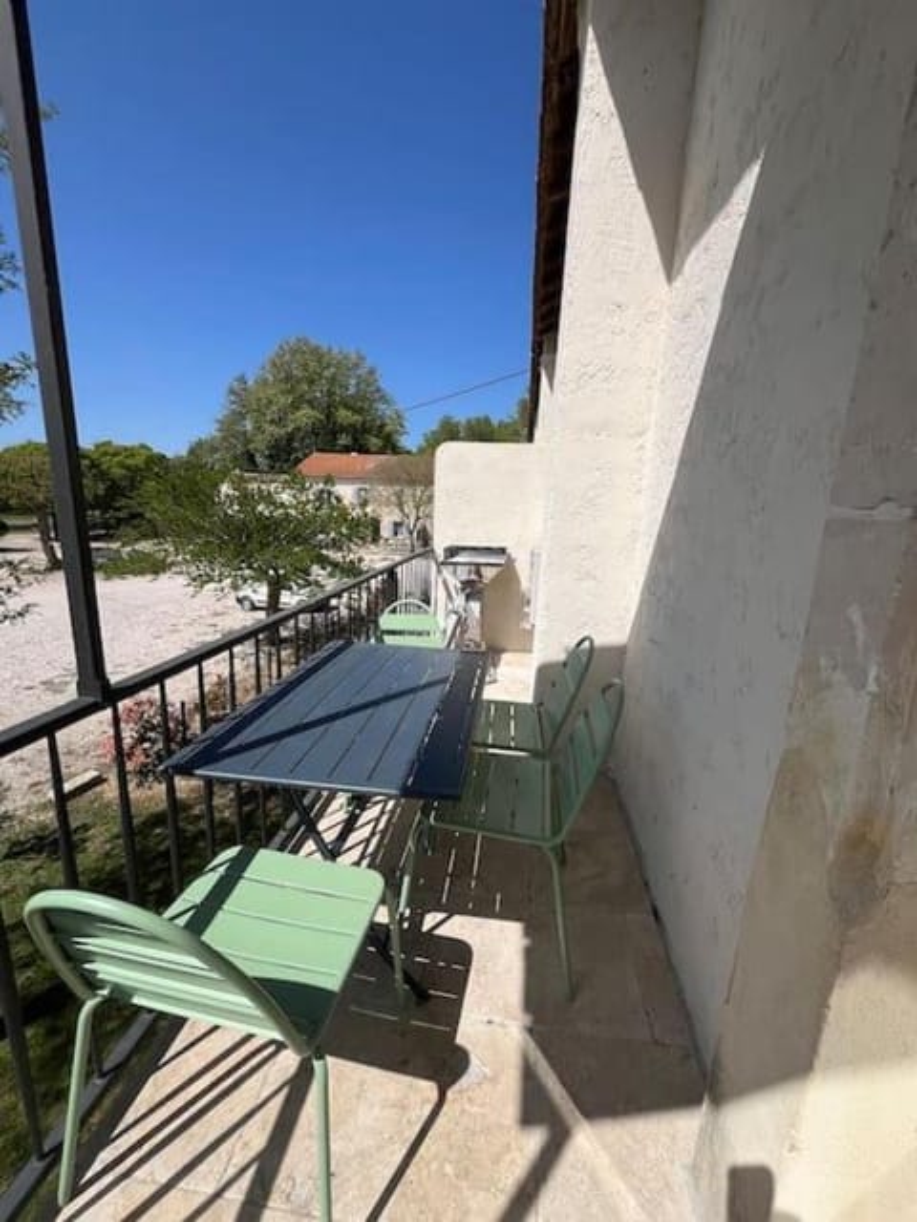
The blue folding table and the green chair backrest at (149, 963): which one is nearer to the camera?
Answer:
The green chair backrest
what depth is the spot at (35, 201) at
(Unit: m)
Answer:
1.08 metres
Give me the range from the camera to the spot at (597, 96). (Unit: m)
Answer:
2.16 metres
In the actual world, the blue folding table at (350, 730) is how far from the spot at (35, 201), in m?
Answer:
1.17 metres
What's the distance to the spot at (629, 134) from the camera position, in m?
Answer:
2.15 metres
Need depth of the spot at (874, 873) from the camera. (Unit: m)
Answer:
0.79 metres
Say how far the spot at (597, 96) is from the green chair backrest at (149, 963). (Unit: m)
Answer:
2.69 metres
